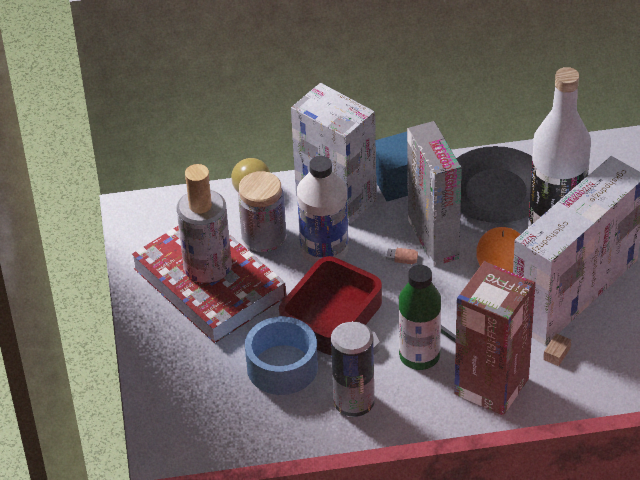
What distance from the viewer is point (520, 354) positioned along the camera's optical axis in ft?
8.336

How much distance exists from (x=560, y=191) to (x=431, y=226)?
0.180 metres

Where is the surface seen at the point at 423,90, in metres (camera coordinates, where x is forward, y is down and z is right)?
(3.252, -0.243, 0.168)

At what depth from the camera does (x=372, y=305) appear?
8.809 feet

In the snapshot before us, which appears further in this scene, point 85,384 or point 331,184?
point 85,384

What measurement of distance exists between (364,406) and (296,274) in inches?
10.53

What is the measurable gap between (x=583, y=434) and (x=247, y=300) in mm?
612

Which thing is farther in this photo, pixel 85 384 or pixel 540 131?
pixel 85 384

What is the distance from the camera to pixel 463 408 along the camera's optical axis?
8.491 ft

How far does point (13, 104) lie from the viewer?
2.707 m

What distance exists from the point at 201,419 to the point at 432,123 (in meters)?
0.506

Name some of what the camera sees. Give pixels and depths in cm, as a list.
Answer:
- bottle [559, 148]: 262.6 cm

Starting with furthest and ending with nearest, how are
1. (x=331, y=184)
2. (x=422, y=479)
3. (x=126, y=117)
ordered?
(x=126, y=117) > (x=331, y=184) > (x=422, y=479)

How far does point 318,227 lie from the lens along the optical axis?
2715mm

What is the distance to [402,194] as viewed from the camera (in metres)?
2.850

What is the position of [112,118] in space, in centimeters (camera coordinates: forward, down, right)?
(319.4, -19.4, -33.1)

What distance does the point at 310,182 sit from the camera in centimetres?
268.5

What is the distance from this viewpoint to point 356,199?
2800mm
